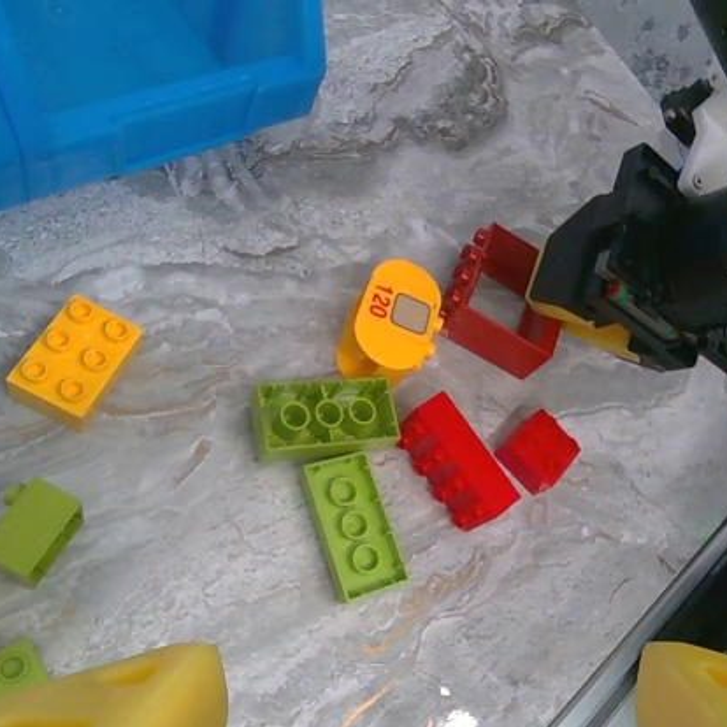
Query: A person stands across from the camera looking straight at it. To that person, is the short red brick near (538, 450) on the left or right side of the wide lime brick near (325, 418)?
Result: left
Query: If a cursor that belongs on the long red brick near (453, 459) sat on the small lime block near (28, 531) instead, which way would it be off, right or left?
Result: left
Query: One statement says the small lime block near (28, 531) is right of the image centre; another says it is left. Which should be rejected, the first or the second?
Result: the first
Query: If the orange brick near (72, 360) were spun around to face directly away from the wide lime brick near (325, 418), which side of the picture would it be facing, right or left?
Result: left
Query: Turn this picture upside down. Is the short red brick near (538, 450) then on the right or left of the orange brick near (72, 360)?
Result: left
Query: If the gripper always grabs whichever remaining object is closest to the camera, would it grab the small lime block near (28, 531) later than the short red brick near (538, 450)?
Result: no
